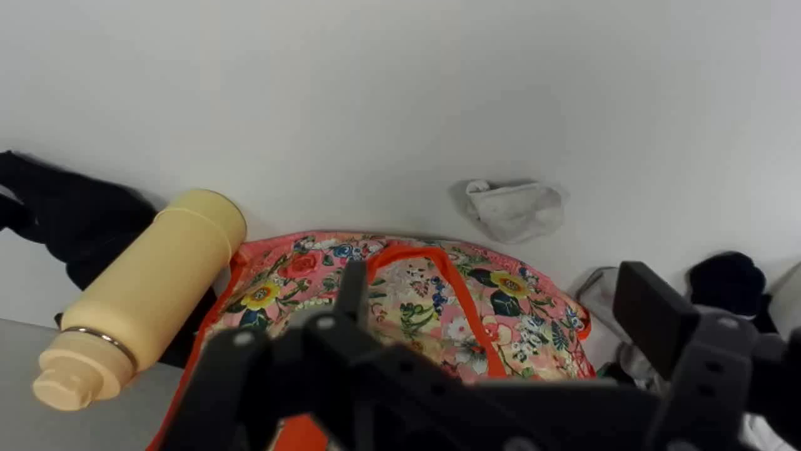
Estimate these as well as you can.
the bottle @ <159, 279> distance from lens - 44.3 cm
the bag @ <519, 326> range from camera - 42.8 cm
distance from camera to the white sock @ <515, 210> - 47.0 cm
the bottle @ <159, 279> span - 26.1 cm
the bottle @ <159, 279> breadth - 9.0 cm
